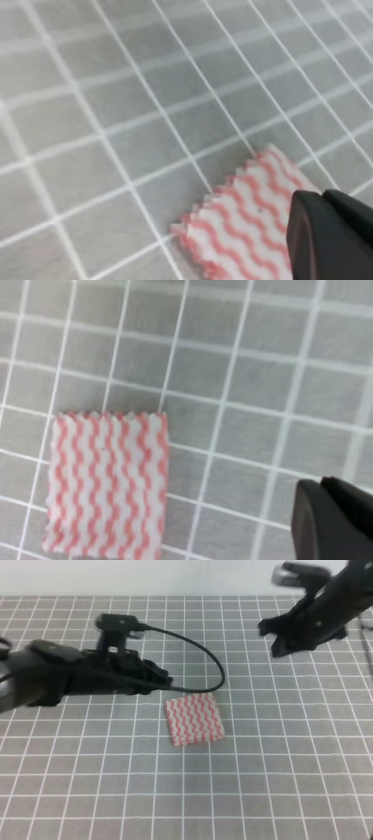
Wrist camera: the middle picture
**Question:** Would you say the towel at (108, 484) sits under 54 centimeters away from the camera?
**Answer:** Yep.

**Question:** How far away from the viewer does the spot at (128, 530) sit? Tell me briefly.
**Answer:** From the viewpoint of this photo, the spot at (128, 530) is 28.3 centimeters away.

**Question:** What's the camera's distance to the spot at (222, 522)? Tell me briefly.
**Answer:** Along the camera's viewing axis, the spot at (222, 522) is 26.8 centimeters out.

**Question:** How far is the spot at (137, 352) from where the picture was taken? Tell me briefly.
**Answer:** The spot at (137, 352) sits 28.7 centimeters from the camera.

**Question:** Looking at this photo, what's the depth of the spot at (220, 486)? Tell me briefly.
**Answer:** The camera is separated from the spot at (220, 486) by 26.9 centimeters.

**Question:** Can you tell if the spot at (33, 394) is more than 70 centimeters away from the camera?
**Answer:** Nope.

